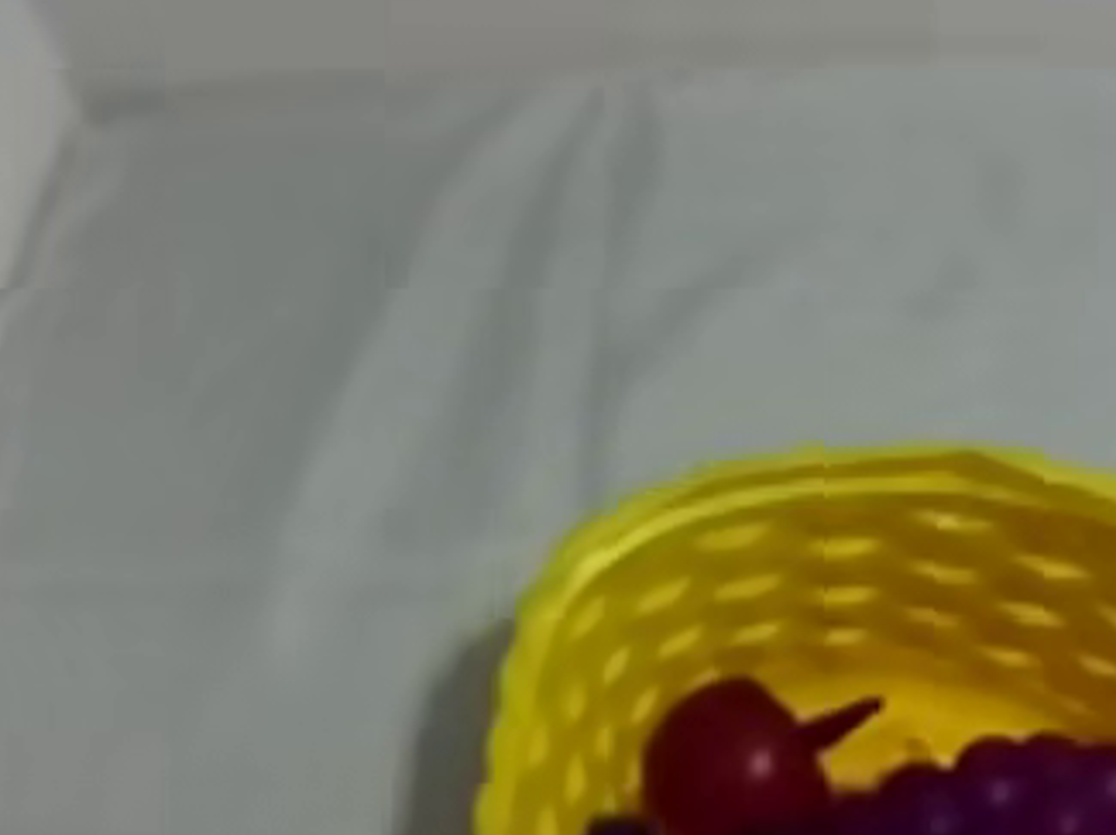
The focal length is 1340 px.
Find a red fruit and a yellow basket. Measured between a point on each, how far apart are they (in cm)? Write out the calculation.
Red fruit: pixel (736, 778), depth: about 32.5 cm
Yellow basket: pixel (990, 585), depth: about 32.7 cm
Offset in the image plane: about 8.0 cm
Depth offset = 32.7 - 32.5 = 0.2 cm
Total distance = sqrt(offset in the image plane^2 + depth offset^2) = sqrt(8.0^2 + 0.2^2) = 8.0 cm
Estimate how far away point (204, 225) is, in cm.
47.9
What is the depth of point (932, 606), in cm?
33.9
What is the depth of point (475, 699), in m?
0.39
